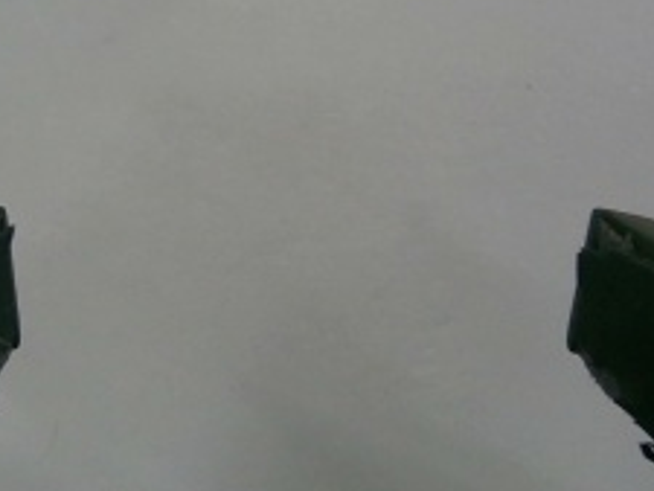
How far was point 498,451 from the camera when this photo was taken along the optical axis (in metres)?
0.17

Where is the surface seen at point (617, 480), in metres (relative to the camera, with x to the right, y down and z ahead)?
(0.068, 0.056, 0.166)

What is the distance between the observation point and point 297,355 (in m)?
0.17

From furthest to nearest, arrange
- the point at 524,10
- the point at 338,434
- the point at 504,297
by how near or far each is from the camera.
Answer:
the point at 524,10, the point at 504,297, the point at 338,434

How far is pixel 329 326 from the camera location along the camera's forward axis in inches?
6.83

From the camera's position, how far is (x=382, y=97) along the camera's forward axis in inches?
8.32

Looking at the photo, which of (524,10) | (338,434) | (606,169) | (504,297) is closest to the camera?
(338,434)

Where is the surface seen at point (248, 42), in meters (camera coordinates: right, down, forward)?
(-0.028, -0.071, 0.217)

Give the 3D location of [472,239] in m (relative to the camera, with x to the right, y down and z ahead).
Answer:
(0.041, -0.002, 0.191)

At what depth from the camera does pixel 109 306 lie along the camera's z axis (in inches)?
6.59

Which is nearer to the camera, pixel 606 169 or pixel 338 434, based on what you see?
pixel 338 434

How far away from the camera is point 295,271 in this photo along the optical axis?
0.18 meters

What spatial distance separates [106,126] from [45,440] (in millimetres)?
97

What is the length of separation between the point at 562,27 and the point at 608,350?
0.18 m

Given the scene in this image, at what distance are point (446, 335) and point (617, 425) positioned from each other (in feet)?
0.15

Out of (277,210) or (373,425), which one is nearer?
(373,425)

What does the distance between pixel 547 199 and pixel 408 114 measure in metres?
0.05

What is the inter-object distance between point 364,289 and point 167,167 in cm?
7.0

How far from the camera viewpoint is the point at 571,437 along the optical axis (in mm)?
169

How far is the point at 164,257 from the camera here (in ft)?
0.58

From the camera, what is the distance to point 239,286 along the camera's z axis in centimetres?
17.5

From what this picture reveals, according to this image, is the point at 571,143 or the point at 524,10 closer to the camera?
the point at 571,143
